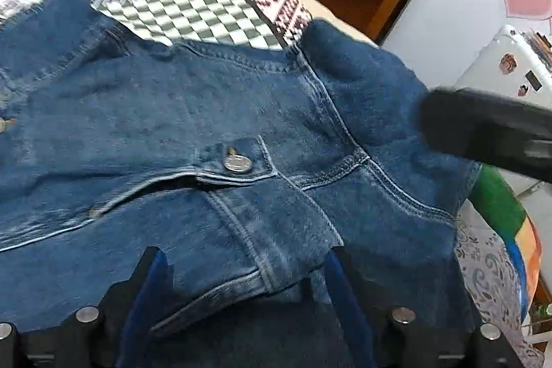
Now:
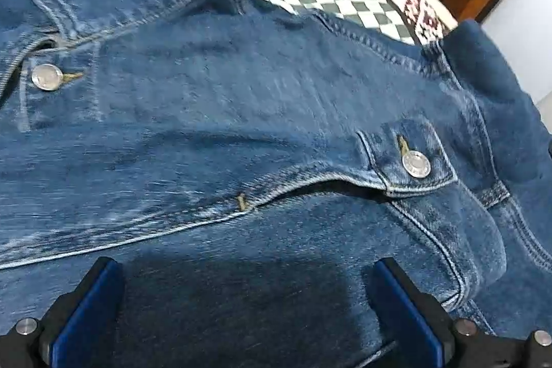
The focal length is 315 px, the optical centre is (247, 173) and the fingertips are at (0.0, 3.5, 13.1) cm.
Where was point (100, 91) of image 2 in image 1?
[28, 130]
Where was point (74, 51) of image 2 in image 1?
[9, 103]
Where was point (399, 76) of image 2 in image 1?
[261, 79]
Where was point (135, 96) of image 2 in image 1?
[52, 130]
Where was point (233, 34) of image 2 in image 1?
[118, 74]
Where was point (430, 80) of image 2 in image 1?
[290, 76]
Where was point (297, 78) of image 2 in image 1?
[170, 98]
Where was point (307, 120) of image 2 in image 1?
[178, 129]
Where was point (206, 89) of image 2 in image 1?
[100, 118]
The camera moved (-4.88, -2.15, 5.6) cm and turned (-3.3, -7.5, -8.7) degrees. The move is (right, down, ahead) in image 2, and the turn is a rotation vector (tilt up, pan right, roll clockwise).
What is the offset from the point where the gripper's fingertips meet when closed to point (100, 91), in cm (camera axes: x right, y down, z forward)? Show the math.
In image 1: (28, 130)
Lens distortion: too large to triangulate
Depth by eye: about 14.7 cm
Right of the camera: about -7.6 cm
Down from the camera: about -4.3 cm
Offset = (right, down, depth) - fingertips = (-7.6, -4.3, 14.7) - (0.0, 3.5, 13.1) = (-7.6, -7.8, 1.6) cm
Between the fingers? no
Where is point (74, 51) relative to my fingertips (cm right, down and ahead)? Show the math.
In image 1: (9, 103)
Lens distortion: too large to triangulate
Depth by eye: about 14.7 cm
Right of the camera: about -9.6 cm
Down from the camera: about -6.8 cm
Offset = (right, down, depth) - fingertips = (-9.6, -6.8, 14.7) - (0.0, 3.5, 13.1) = (-9.6, -10.3, 1.6) cm
Between the fingers? no
